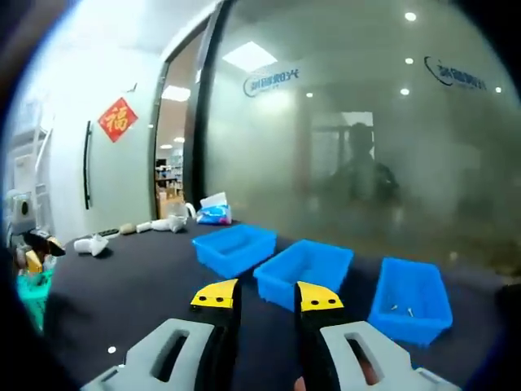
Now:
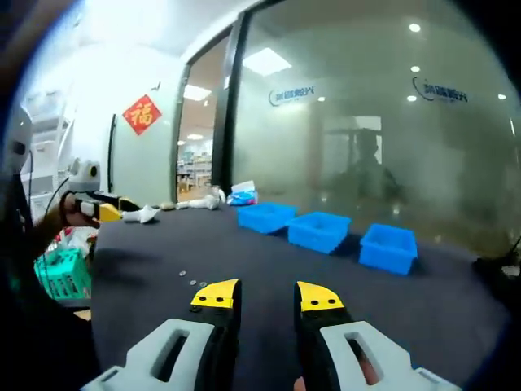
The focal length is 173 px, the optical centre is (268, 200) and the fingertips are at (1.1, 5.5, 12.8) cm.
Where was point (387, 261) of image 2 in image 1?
[408, 332]
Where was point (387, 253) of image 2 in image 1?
[411, 323]
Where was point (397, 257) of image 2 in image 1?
[423, 327]
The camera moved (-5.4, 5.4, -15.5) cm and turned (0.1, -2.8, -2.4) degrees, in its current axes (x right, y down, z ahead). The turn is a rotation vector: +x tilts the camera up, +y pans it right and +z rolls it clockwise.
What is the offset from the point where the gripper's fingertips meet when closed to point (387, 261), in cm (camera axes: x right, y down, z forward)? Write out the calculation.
In image 1: (408, 332)
Lens distortion: too large to triangulate
Depth by eye ~ 25.3 cm
Right of the camera ~ 22.3 cm
Down from the camera ~ 11.5 cm
Offset = (right, down, depth) - fingertips = (22.3, 11.5, 25.3) - (1.1, 5.5, 12.8) = (21.2, 6.0, 12.5) cm
Between the fingers? no
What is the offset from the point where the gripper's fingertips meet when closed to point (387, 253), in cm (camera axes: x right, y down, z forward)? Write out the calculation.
In image 1: (411, 323)
Lens distortion: too large to triangulate
Depth by eye ~ 25.3 cm
Right of the camera ~ 22.0 cm
Down from the camera ~ 9.8 cm
Offset = (right, down, depth) - fingertips = (22.0, 9.8, 25.3) - (1.1, 5.5, 12.8) = (20.9, 4.3, 12.5) cm
Between the fingers? no
